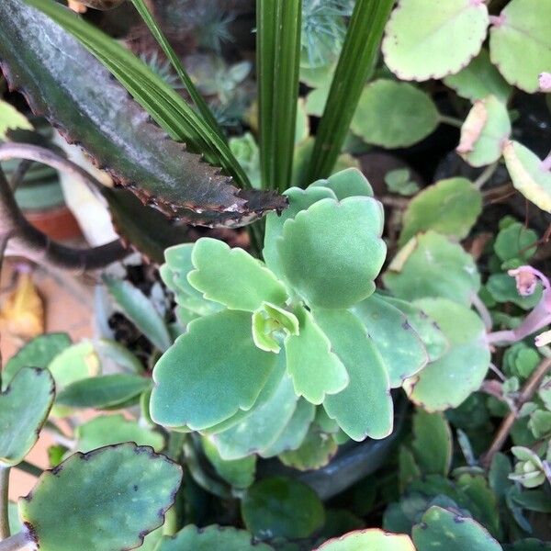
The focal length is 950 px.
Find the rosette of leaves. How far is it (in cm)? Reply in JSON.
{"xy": [291, 329], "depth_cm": 35.0}
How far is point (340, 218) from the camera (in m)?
0.338
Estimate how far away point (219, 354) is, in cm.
36.2
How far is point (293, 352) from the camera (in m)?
0.349
